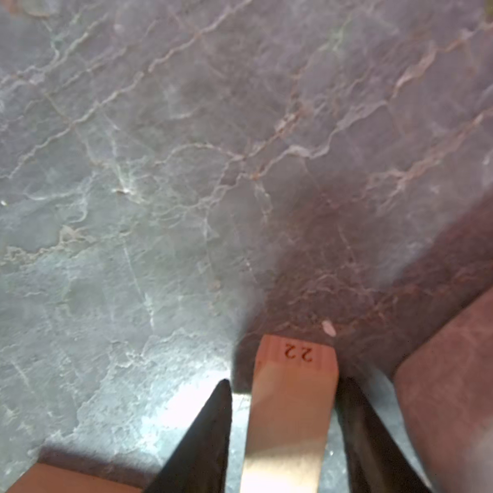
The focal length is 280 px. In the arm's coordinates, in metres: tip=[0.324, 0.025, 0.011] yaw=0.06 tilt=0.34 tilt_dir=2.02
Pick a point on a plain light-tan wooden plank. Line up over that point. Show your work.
Plain light-tan wooden plank: at (296, 367)
Where the gripper would land: (284, 398)
Offset right in the image ≈ 0.004 m
Offset up in the image ≈ 0.017 m
Image right, in the arm's axes = (cos(yaw), sin(yaw)) = (cos(0.06), sin(0.06)) = (0.998, 0.060)
Image up, in the arm's axes = (-sin(yaw), cos(yaw)) = (-0.060, 0.998)
Move = offset right × image right + offset up × image up = 0.004 × (0.998, 0.060) + 0.017 × (-0.060, 0.998) = (0.003, 0.017) m
New position = tip + move = (0.324, 0.025) + (0.003, 0.017) = (0.327, 0.042) m
Distance to move = √(0.003² + 0.017²) = 0.017 m
Lined up before the move (within 0.02 m)? 0.017 < 0.02, so yes
